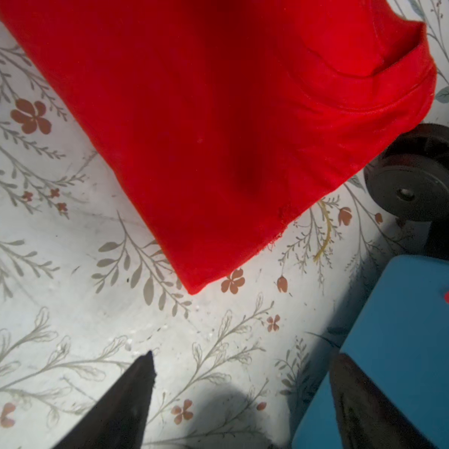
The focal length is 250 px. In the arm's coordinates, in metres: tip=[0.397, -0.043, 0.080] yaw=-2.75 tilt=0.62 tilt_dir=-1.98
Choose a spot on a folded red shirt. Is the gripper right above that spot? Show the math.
Folded red shirt: at (212, 116)
Going straight down, the gripper lands at: (189, 311)
Error right in the image: about 0.007 m
Error up in the image: about 0.101 m
Image right, in the arm's axes = (cos(yaw), sin(yaw)) = (cos(-2.75), sin(-2.75)) = (-0.924, -0.382)
Image up, in the arm's axes = (-sin(yaw), cos(yaw)) = (0.382, -0.924)
Move = error right * image right + error up * image up = 0.007 * (-0.924, -0.382) + 0.101 * (0.382, -0.924) = (0.032, -0.096) m
Target = tip + move = (0.397, -0.043) + (0.032, -0.096) = (0.429, -0.139) m
Length of the move = sqrt(0.032^2 + (-0.096)^2) = 0.101 m
Lined up (within 0.02 m)? 0.101 >= 0.02, so no
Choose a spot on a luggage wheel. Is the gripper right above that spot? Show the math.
Luggage wheel: at (414, 182)
Going straight down, the gripper lands at: (189, 311)
Error right in the image: about 0.150 m
Error up in the image: about 0.073 m
Image right, in the arm's axes = (cos(yaw), sin(yaw)) = (cos(-2.75), sin(-2.75)) = (-0.924, -0.382)
Image up, in the arm's axes = (-sin(yaw), cos(yaw)) = (0.382, -0.924)
Move = error right * image right + error up * image up = 0.150 * (-0.924, -0.382) + 0.073 * (0.382, -0.924) = (-0.111, -0.125) m
Target = tip + move = (0.397, -0.043) + (-0.111, -0.125) = (0.286, -0.168) m
Length of the move = sqrt((-0.111)^2 + (-0.125)^2) = 0.167 m
Lined up (within 0.02 m)? 0.167 >= 0.02, so no
